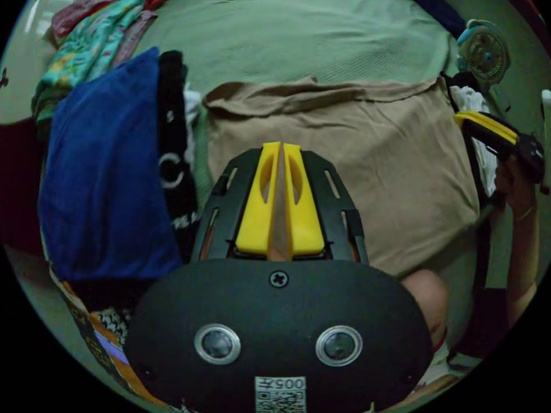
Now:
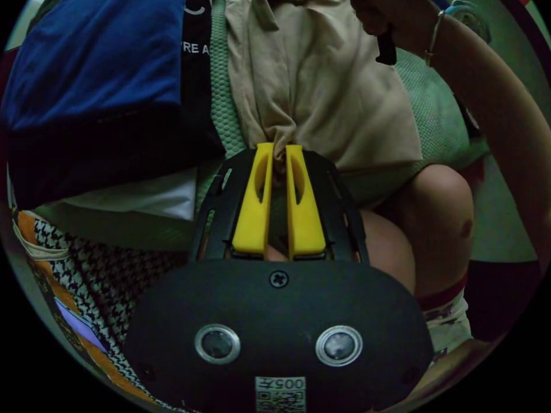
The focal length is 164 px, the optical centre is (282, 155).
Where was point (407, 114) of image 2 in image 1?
[392, 239]
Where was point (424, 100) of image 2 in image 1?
[425, 201]
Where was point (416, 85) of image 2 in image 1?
[418, 185]
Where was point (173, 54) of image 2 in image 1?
[167, 243]
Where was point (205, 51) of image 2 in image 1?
[191, 219]
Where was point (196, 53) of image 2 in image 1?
[184, 225]
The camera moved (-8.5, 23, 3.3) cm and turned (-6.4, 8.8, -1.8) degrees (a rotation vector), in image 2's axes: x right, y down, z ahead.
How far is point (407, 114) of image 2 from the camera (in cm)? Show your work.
Same point in image 1: (392, 239)
Lens distortion: too large to triangulate
Depth ≈ 27.7 cm
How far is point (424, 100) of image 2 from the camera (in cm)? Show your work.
Same point in image 1: (425, 201)
Lens distortion: too large to triangulate
Depth ≈ 32.7 cm
